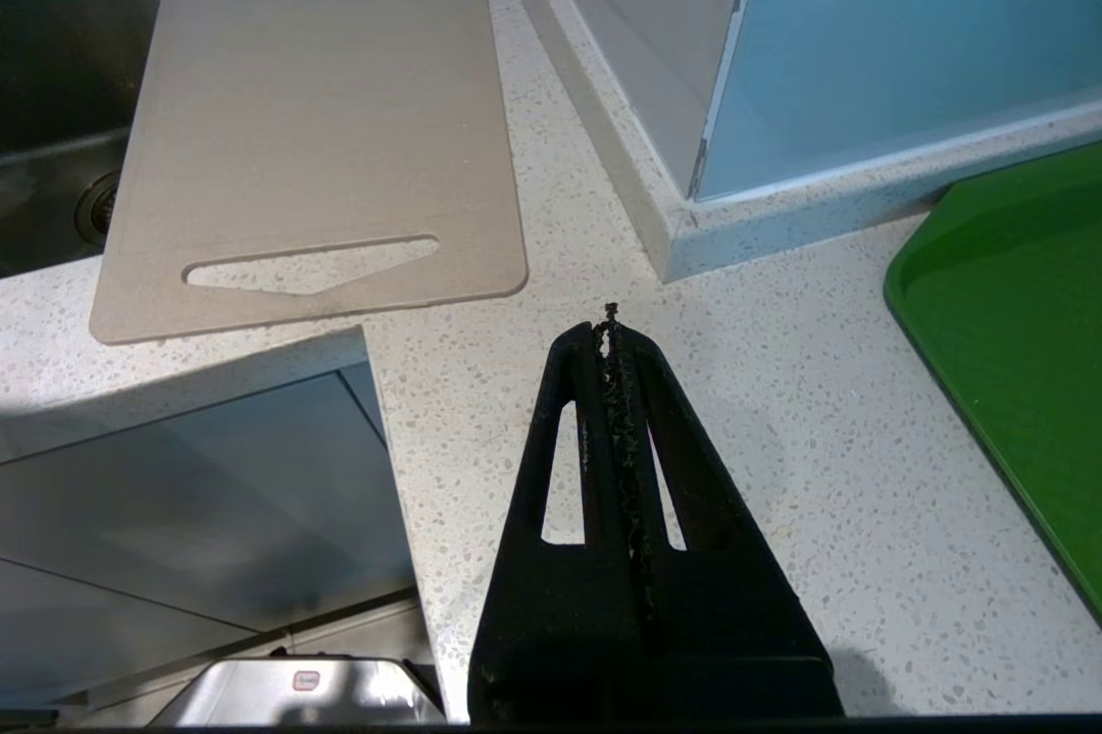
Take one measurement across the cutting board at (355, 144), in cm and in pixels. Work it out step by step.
Physical span ≈ 23.7 cm
Edges: (122, 174), (505, 126)
Apparent span = √((505 - 122)² + (174 - 126)²) = 386 px
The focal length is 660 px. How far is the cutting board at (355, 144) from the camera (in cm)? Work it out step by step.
Distance = focal length × physical span / apparent span = 660 × 23.7 / 386 = 40.5 cm
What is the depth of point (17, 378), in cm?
34.7
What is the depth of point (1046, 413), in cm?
31.7
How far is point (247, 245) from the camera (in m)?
0.372
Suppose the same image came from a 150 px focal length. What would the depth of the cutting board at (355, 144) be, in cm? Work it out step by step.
Distance = focal length × physical span / apparent span = 150 × 23.7 / 386 = 9.2 cm
